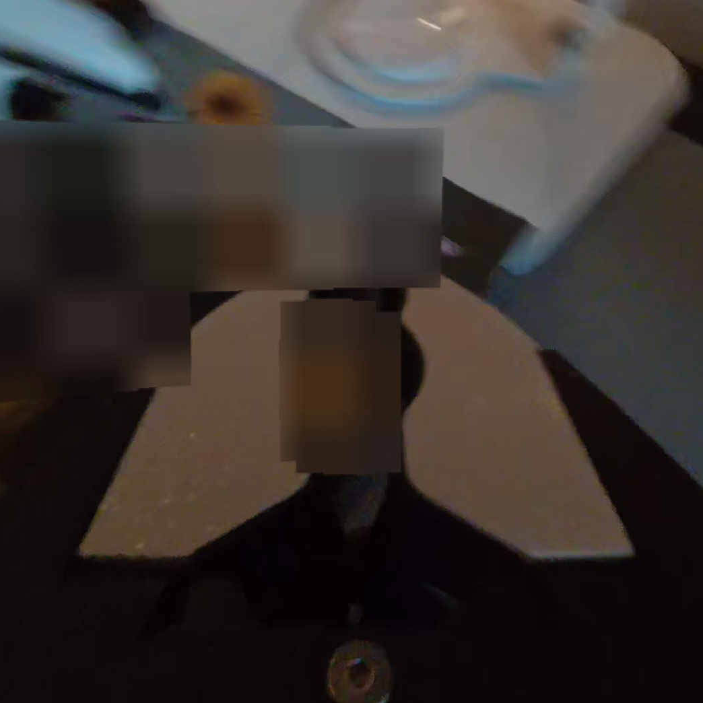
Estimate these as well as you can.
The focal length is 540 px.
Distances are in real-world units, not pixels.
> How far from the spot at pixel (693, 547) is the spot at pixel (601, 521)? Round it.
1 cm
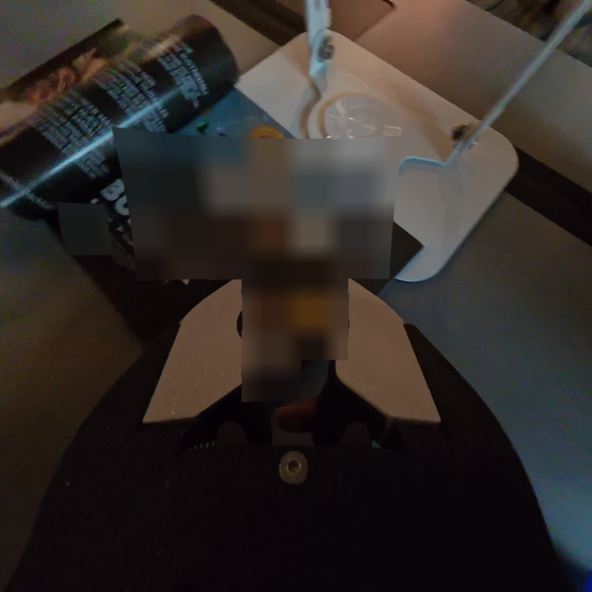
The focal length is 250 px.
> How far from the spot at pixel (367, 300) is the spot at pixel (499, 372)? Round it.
12 cm
